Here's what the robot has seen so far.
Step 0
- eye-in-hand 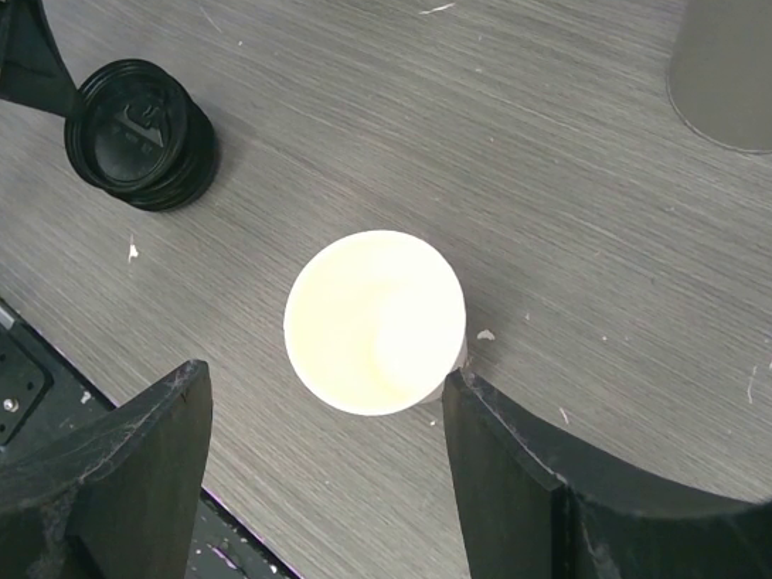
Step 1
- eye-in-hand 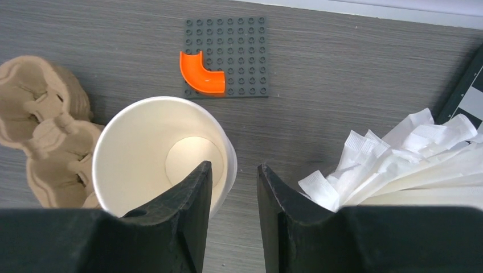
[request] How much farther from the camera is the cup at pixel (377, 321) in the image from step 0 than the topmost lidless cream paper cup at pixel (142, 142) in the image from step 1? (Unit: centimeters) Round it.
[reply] 15 cm
